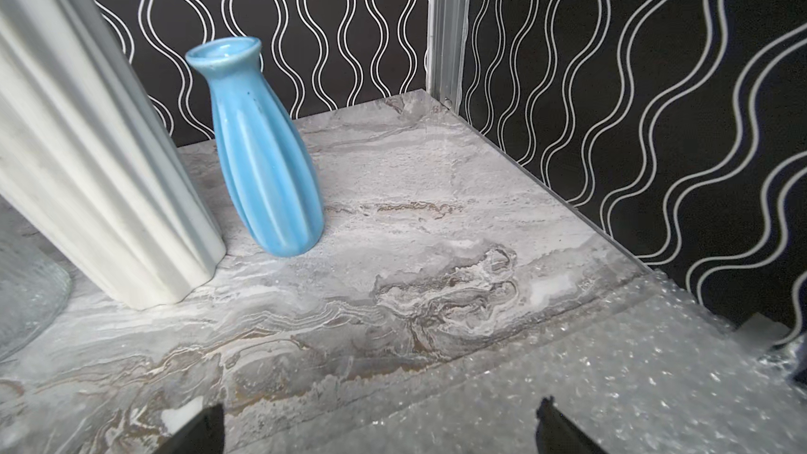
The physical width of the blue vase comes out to 4.8 centimetres.
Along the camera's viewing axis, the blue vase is 18.1 centimetres out.
